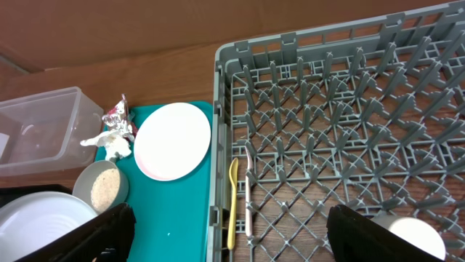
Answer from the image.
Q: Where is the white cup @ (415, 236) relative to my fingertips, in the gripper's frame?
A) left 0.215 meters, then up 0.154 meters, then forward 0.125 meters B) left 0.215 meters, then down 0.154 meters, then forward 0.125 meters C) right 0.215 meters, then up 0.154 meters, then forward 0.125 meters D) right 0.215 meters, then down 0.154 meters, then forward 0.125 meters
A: D
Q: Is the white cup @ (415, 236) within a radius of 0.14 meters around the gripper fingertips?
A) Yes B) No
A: B
